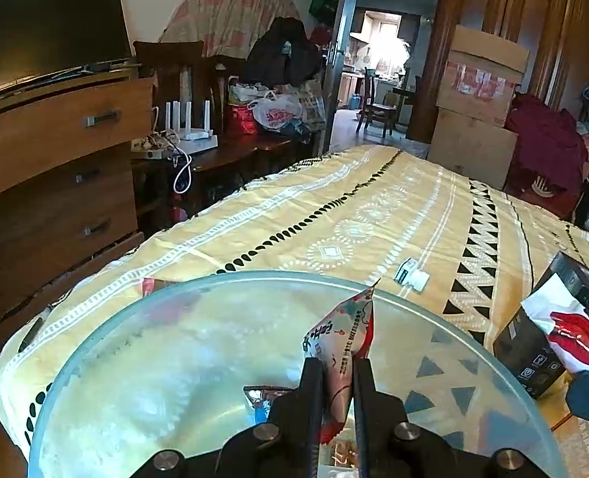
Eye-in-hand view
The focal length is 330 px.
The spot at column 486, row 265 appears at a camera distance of 0.62m.
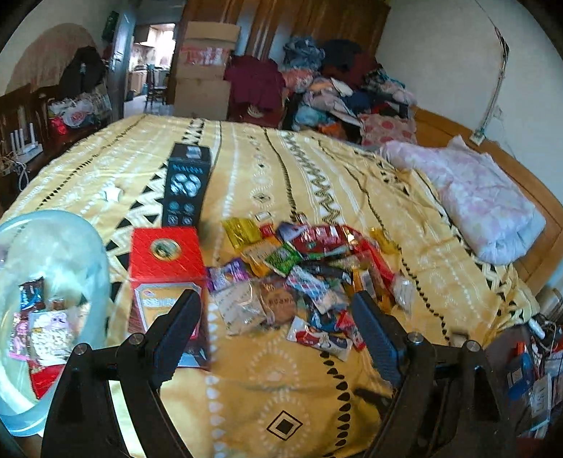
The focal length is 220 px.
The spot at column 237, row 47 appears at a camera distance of 1.50m.
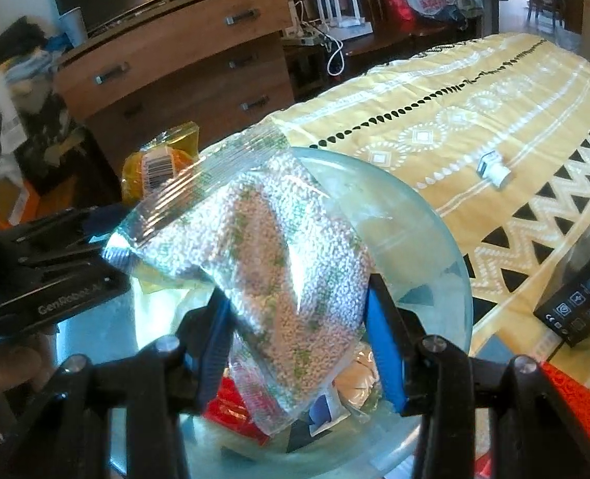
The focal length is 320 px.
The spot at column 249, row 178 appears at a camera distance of 0.11m.
